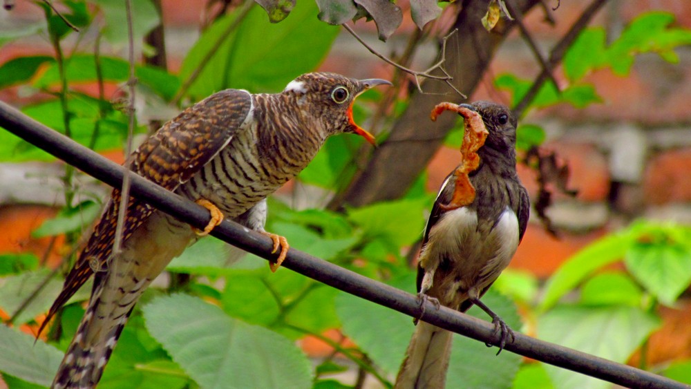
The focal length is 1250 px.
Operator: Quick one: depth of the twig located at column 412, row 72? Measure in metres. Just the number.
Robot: 0.693
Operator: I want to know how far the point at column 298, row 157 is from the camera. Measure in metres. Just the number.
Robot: 0.818
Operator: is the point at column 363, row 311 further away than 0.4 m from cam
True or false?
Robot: True.
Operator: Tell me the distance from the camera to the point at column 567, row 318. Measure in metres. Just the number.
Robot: 0.932
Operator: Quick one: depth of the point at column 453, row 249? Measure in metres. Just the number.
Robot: 0.881
